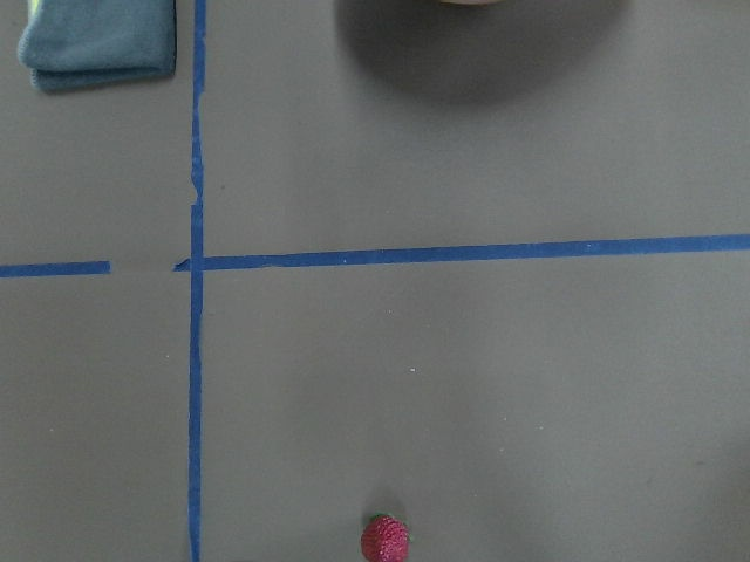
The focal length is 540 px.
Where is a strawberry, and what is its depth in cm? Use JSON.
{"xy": [387, 535], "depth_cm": 34.1}
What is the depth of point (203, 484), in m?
0.39
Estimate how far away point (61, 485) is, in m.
0.41
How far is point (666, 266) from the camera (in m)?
0.35
